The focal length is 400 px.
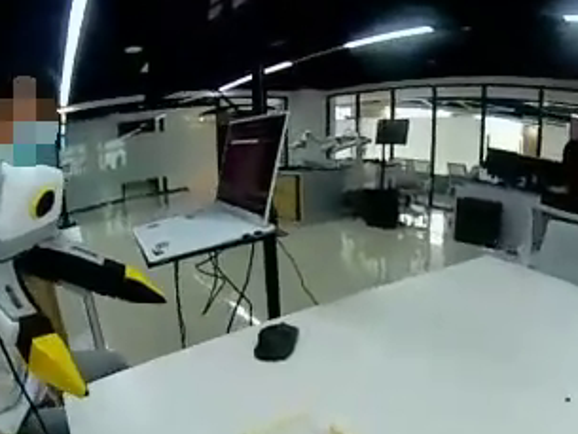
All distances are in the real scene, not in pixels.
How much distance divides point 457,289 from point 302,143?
516.0 centimetres

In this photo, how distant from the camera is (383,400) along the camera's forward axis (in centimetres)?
46.6

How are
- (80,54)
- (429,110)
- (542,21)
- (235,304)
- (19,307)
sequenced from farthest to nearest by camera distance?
(429,110) → (80,54) → (542,21) → (235,304) → (19,307)

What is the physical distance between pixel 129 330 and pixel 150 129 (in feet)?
13.24

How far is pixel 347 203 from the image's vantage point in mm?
5544

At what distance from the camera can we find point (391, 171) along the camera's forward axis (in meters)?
5.60

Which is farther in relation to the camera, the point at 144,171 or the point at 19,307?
the point at 144,171

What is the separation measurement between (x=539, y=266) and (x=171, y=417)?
3.550 ft

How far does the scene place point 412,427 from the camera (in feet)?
1.34

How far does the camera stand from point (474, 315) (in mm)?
717

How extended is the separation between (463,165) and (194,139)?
3891 millimetres

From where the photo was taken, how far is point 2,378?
1.908 feet

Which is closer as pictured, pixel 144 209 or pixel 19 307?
pixel 19 307

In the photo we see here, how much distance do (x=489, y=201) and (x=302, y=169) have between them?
2.51 metres

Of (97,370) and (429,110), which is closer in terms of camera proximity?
(97,370)

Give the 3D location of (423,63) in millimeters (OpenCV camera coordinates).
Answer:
(1855, -2379, 5398)

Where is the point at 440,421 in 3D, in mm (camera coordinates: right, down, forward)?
(185, 243, 413)

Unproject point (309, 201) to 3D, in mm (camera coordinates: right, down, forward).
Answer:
(273, -205, 5359)

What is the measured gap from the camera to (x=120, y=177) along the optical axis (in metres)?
5.63

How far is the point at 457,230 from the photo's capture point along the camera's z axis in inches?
167.55

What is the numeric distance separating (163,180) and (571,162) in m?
5.33

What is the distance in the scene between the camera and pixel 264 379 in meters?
0.53

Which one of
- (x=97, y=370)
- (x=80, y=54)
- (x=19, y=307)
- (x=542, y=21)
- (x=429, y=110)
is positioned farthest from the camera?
(x=429, y=110)
